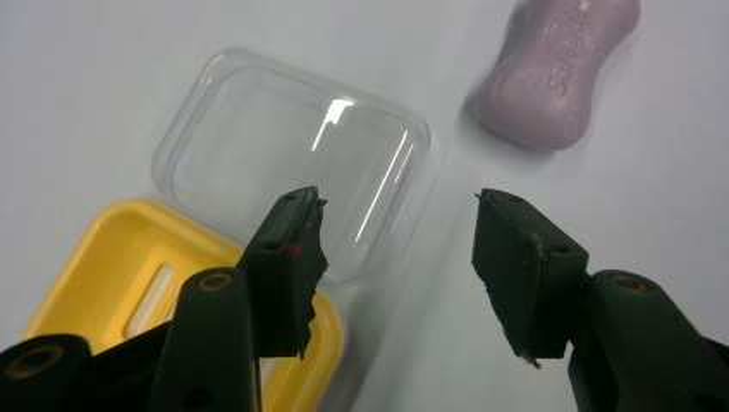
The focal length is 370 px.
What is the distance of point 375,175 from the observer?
0.644 feet

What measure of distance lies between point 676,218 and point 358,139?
0.157 metres

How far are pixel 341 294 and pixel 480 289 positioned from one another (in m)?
0.067

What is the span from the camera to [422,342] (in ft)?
0.578

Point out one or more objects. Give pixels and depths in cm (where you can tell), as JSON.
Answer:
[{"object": "yellow soap tray", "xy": [105, 258], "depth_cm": 17.9}, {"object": "clear plastic lid", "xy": [294, 155]}]

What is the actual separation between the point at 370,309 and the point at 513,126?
0.109 m

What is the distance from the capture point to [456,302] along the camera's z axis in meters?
0.178

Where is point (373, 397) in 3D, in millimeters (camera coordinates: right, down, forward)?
(4, 90, 174)

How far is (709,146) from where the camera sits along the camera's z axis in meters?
0.177

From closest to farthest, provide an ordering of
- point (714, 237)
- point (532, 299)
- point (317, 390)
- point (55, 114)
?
point (532, 299) < point (317, 390) < point (714, 237) < point (55, 114)

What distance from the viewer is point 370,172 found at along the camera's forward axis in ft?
0.647

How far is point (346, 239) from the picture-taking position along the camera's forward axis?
0.191 metres

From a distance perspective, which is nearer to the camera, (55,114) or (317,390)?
(317,390)

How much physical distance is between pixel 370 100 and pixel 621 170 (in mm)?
131

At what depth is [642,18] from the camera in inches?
7.67

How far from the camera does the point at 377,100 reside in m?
0.206

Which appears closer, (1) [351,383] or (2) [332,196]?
(1) [351,383]

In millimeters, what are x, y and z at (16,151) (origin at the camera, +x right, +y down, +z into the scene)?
(-219, -34, 233)
